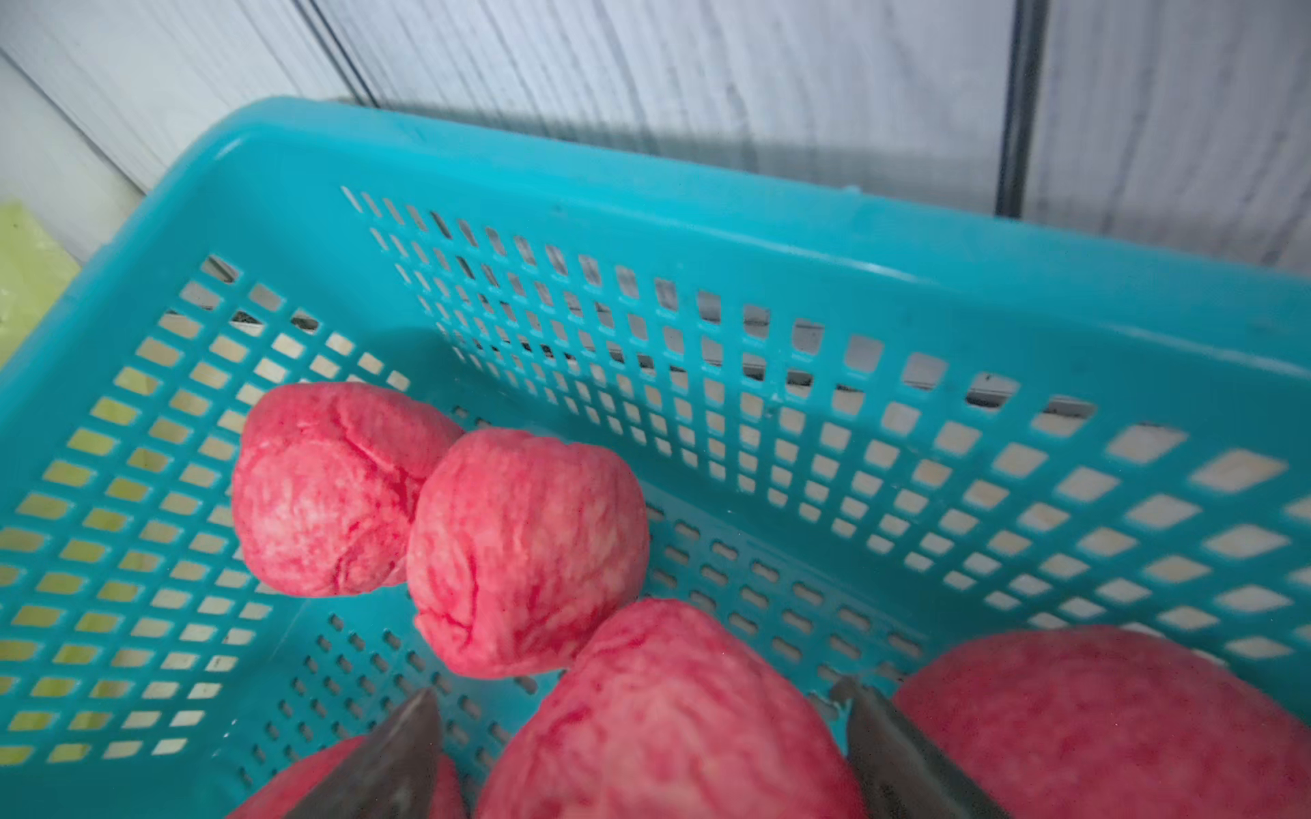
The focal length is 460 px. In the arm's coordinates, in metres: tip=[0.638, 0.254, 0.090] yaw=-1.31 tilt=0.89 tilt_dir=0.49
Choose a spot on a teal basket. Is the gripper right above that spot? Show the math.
Teal basket: pixel (967, 439)
Going straight down, the gripper lands at: (650, 694)
Gap right in the image ≈ 0.071 m
Gap up in the image ≈ 0.048 m
Image right, in the arm's axes = (cos(yaw), sin(yaw)) = (cos(-1.31), sin(-1.31)) = (0.258, -0.966)
Image up, in the arm's axes = (-sin(yaw), cos(yaw)) = (0.966, 0.258)
Move = gap right · image right + gap up · image up = 0.071 · (0.258, -0.966) + 0.048 · (0.966, 0.258) = (0.065, -0.056) m
New position = tip + move = (0.638, 0.254) + (0.065, -0.056) = (0.703, 0.198) m
Length of the move = √(0.065² + (-0.056)²) = 0.086 m
Lined up (within 0.02 m)? 0.086 ≥ 0.02, so no
